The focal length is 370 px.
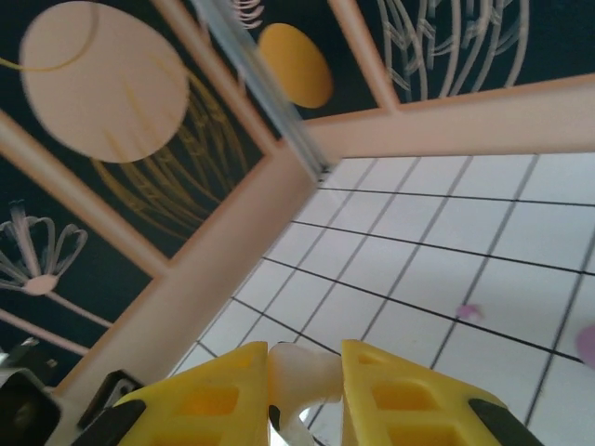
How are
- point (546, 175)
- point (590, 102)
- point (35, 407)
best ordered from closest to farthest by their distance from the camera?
point (35, 407) → point (590, 102) → point (546, 175)

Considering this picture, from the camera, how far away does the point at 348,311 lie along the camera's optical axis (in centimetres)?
53.1

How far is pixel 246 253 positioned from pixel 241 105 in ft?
1.033

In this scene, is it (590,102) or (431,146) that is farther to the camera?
(431,146)

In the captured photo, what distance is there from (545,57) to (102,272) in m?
0.728

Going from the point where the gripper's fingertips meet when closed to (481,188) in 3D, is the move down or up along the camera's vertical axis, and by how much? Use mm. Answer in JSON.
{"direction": "up", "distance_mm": 93}

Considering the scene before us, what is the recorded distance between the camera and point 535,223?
0.466m

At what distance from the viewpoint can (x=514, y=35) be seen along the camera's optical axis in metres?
0.453

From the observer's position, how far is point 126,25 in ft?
2.015

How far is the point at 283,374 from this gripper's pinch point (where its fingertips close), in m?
0.009

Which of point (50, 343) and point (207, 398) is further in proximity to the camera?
point (50, 343)

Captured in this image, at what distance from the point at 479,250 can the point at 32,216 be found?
0.654m

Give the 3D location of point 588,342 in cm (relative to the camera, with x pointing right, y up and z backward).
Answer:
(27.9, -11.1, -34.8)

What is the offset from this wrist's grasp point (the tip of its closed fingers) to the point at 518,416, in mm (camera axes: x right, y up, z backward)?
(203, -142, -245)

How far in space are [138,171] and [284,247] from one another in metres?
0.305

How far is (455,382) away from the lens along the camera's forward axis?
0.068 meters

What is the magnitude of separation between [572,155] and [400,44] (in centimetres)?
29.2

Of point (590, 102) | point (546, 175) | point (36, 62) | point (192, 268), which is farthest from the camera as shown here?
point (192, 268)

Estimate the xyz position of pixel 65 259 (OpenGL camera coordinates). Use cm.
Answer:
(-37.7, -5.3, -59.3)

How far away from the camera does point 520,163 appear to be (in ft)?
1.799

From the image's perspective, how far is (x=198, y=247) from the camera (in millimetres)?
739

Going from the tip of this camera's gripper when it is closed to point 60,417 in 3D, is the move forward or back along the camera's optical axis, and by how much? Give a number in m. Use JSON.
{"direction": "forward", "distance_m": 0.076}

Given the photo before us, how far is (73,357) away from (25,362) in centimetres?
53.0

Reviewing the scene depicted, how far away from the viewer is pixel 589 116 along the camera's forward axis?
0.472m

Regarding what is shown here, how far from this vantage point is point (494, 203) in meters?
0.523

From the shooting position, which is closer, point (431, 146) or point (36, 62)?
point (36, 62)

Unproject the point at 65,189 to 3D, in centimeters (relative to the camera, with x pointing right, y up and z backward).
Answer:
(-37.1, 6.1, -58.3)
